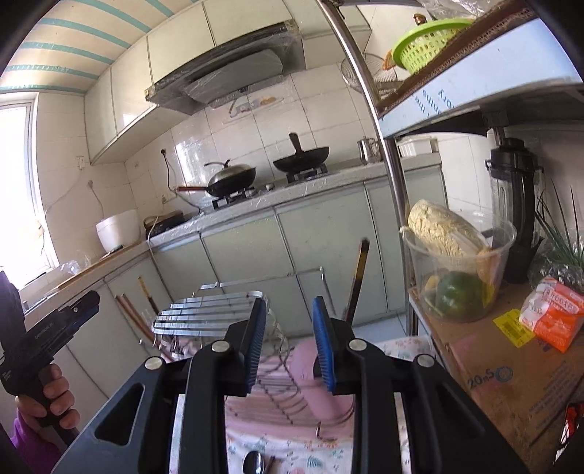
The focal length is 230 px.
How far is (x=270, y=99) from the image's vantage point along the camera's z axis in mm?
1256

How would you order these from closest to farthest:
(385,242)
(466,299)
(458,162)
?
1. (466,299)
2. (458,162)
3. (385,242)

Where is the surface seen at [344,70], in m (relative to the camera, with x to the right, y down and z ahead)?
(0.125, -0.411, 0.387)

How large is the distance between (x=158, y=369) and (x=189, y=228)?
105.3cm

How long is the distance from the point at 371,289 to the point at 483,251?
75.2 centimetres

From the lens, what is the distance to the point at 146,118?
1.03 meters

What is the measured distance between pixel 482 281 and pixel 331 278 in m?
0.75

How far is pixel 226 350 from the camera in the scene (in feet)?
0.25

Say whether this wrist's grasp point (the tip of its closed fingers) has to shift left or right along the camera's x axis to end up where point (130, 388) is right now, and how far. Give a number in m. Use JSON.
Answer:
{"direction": "left", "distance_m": 0.056}

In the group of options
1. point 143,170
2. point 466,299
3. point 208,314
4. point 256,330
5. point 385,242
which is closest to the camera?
point 256,330

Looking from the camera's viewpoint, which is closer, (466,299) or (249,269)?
(466,299)

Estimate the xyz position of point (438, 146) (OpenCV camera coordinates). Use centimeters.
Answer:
(63.2, -43.4, 73.1)

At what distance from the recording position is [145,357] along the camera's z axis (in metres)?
0.85

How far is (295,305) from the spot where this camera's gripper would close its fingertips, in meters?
0.99

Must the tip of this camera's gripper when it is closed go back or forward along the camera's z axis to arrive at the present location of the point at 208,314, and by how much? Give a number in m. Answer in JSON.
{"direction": "forward", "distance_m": 0.086}

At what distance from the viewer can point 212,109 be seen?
131.0 cm

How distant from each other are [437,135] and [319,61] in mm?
906

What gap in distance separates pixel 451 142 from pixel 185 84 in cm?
137.2

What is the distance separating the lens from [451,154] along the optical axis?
0.66 metres

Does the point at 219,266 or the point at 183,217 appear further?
the point at 183,217

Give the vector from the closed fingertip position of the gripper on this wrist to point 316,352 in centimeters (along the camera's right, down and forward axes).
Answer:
(2.6, 7.2, 8.8)

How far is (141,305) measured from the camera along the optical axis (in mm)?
937

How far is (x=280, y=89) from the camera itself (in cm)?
122.4

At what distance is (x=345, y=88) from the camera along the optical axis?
117.1 centimetres

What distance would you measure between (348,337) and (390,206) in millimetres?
901

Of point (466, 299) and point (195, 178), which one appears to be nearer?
point (466, 299)

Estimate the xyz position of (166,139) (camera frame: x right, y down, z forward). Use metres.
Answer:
(-0.969, -0.847, 1.411)
